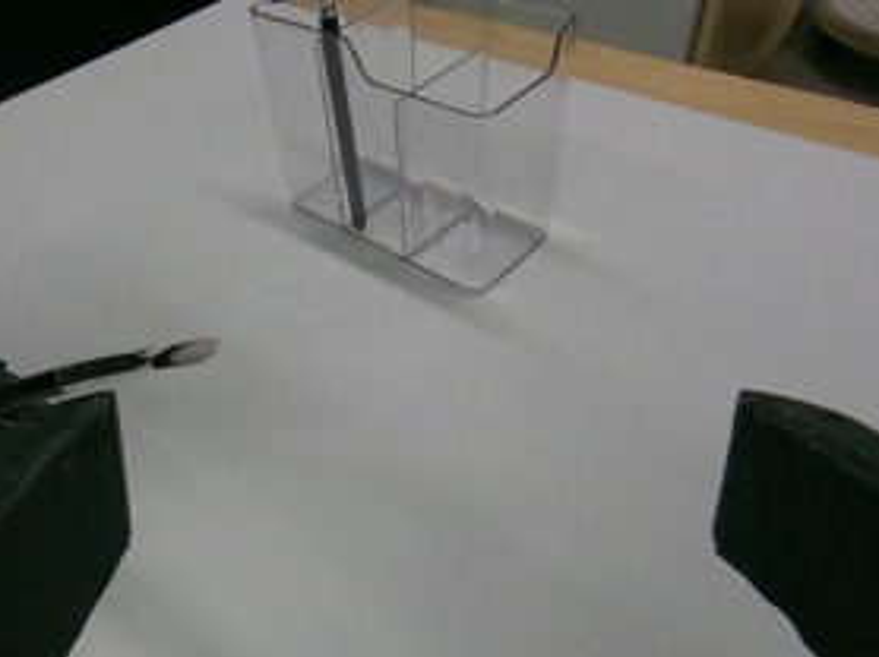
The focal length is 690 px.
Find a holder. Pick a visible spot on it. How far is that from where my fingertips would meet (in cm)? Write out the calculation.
Where the fingertips would meet: pixel (413, 418), depth ≈ 11.2 cm
Holder: pixel (418, 99), depth ≈ 25.7 cm
Forward = object depth − fingertip depth = 25.7 − 11.2 = 14.5 cm
Right of the fingertips ≈ 1.4 cm
Down from the fingertips ≈ -11.1 cm
Total distance = √(forward² + right² + down²) = √(14.5² + 1.4² + (-11.1)²) = 18.3 cm
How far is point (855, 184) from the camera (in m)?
0.334
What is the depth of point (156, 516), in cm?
24.7
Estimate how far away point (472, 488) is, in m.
0.242
